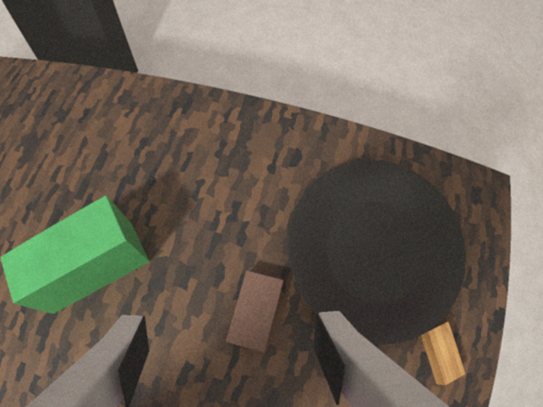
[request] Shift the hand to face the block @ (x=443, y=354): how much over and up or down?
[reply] Right: 22.7 cm, then down: 13.5 cm
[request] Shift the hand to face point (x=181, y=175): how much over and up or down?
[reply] Left: 5.7 cm, then up: 3.8 cm
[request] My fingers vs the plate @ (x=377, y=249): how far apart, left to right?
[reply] Right: 16.9 cm
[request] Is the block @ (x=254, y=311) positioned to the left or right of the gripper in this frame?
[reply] Right
